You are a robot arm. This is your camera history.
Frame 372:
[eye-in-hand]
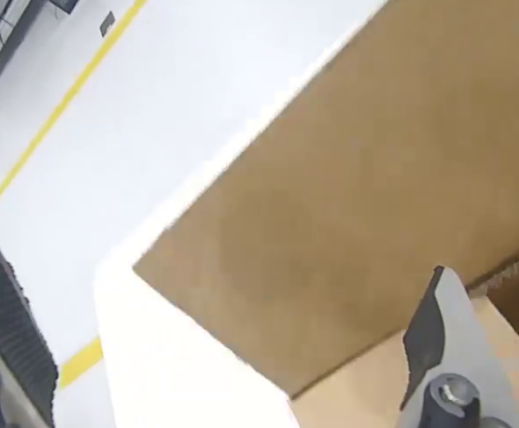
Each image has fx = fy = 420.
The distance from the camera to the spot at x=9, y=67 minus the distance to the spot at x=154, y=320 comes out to 2.44 m.
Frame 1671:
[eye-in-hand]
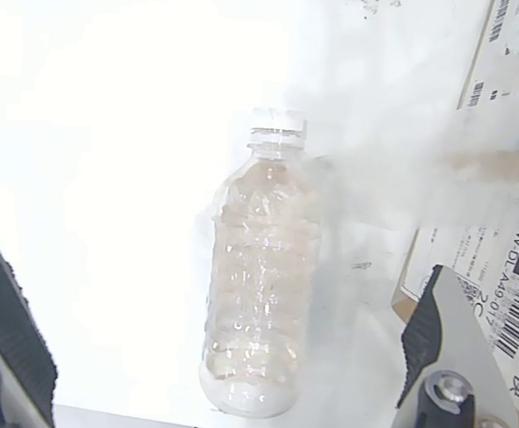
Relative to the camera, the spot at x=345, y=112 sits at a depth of 0.27 m.
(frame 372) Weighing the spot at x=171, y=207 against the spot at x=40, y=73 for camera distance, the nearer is the spot at x=171, y=207.
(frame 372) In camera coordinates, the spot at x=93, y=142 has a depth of 1.99 m.
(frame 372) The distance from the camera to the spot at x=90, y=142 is 2.00 m.
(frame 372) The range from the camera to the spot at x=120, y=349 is 0.57 m.
